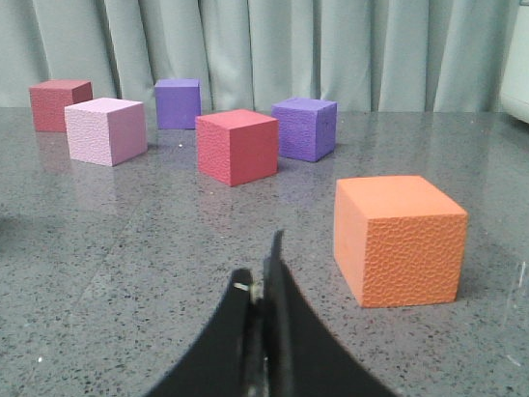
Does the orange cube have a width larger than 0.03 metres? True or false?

true

